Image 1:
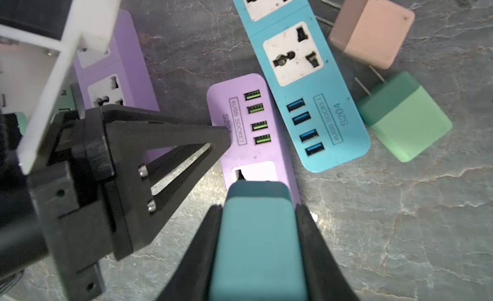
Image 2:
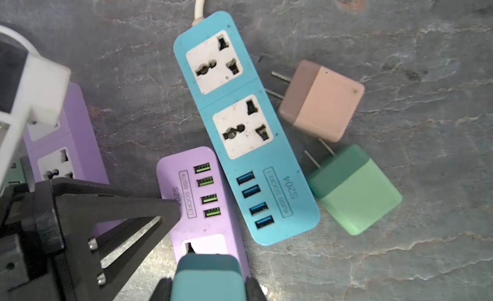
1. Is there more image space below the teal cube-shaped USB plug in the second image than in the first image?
No.
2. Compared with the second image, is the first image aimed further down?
Yes.
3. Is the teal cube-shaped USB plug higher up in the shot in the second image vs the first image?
No.
